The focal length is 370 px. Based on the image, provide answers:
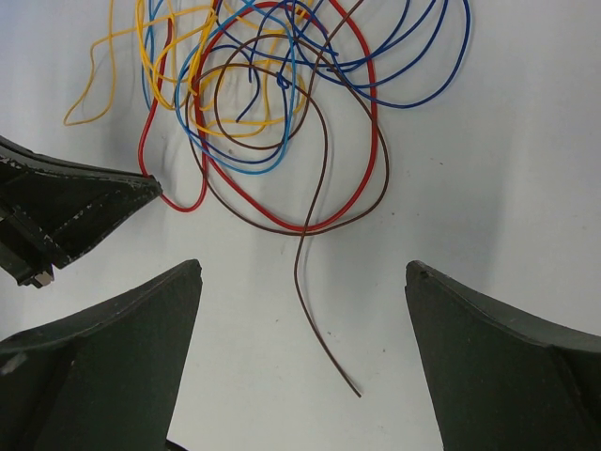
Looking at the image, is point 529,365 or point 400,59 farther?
point 400,59

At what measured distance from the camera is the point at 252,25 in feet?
0.81

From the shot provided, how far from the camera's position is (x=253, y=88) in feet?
0.82

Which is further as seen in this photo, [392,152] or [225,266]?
[225,266]

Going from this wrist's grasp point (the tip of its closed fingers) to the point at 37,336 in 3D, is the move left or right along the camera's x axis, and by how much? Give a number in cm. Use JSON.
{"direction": "left", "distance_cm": 5.4}

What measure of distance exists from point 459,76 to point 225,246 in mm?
185

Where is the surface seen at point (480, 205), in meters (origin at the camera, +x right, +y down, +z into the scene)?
(0.093, -0.012, 0.193)

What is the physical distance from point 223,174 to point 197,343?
0.440 ft

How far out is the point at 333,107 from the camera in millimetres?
226

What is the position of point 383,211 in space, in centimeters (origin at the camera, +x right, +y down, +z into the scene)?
(4.6, -0.9, 21.6)

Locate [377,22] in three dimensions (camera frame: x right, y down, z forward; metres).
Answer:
(0.042, -0.120, 0.212)

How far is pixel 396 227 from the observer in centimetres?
21.3

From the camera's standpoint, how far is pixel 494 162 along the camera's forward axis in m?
0.19

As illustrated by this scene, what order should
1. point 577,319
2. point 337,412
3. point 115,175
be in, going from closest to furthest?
point 577,319 → point 337,412 → point 115,175

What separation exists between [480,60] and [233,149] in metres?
0.16

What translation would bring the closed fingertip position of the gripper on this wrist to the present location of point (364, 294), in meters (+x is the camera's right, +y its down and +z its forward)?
(0.038, 0.024, 0.074)

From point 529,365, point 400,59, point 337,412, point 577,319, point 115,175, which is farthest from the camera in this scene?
point 115,175

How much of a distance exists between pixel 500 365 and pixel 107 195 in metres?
0.25

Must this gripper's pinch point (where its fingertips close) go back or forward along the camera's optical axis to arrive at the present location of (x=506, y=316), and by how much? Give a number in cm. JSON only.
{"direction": "back", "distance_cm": 6.0}

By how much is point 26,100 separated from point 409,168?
0.40 meters

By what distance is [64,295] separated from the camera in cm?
36.7

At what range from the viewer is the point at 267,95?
24.6 centimetres

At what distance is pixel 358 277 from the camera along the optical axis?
0.23 metres

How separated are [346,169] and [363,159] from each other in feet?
0.04

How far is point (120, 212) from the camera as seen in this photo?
0.860ft

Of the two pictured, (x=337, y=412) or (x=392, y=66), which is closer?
(x=392, y=66)

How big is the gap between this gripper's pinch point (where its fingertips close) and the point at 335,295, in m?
0.09
